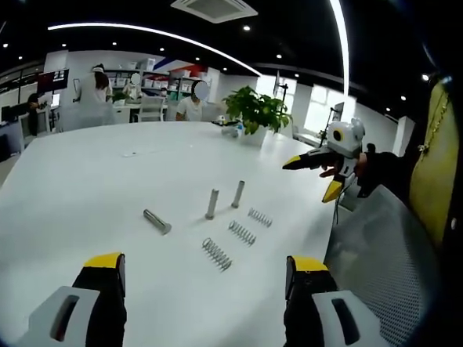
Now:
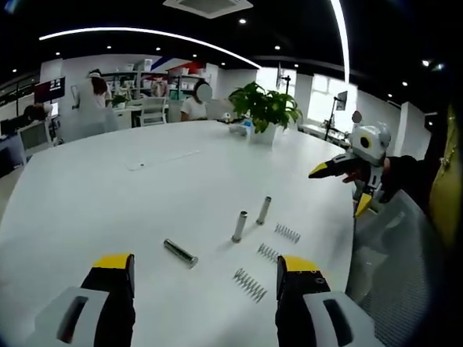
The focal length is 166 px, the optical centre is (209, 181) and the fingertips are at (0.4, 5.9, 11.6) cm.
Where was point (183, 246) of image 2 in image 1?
[159, 215]
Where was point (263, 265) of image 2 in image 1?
[233, 241]
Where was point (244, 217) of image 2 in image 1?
[215, 195]
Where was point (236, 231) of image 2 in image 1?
[209, 209]
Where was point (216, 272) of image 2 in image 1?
[187, 240]
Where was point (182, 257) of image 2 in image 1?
[157, 224]
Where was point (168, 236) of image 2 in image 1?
[147, 208]
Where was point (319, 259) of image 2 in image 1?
[291, 243]
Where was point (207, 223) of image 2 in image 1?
[184, 201]
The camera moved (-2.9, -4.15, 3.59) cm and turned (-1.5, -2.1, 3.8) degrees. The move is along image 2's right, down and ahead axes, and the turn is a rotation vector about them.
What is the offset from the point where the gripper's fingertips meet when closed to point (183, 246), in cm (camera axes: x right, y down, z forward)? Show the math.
In image 1: (159, 215)
Lens distortion: small
With the camera's turn undone = (159, 215) rotated by (1.5, 2.1, -3.8) degrees = (168, 213)
Parallax in y = 213 - 246 = -33 px
Pixels from centre = 213 - 181 = 32 px
Depth = (focal length * move down - pixels from centre * move ahead) / parallax = (166 * (-4.15) - 32 * 3.59) / (-33) = (-688.9 - 114.88) / (-33) = -803.78 / (-33) = 24.4 cm
Right of the camera ≈ -4.0 cm
Down from the camera ≈ 10.2 cm
From the fingertips = (right, down, depth) - fingertips = (-4.0, 10.2, 24.4) - (0.4, 5.9, 11.6) = (-4.4, 4.3, 12.8) cm
Between the fingers? no
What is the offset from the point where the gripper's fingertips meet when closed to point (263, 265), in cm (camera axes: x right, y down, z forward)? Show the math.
In image 1: (233, 241)
Lens distortion: too large to triangulate
Depth ≈ 21.9 cm
Right of the camera ≈ 8.2 cm
Down from the camera ≈ 12.7 cm
From the fingertips = (right, down, depth) - fingertips = (8.2, 12.7, 21.9) - (0.4, 5.9, 11.6) = (7.8, 6.8, 10.3) cm
Between the fingers? no
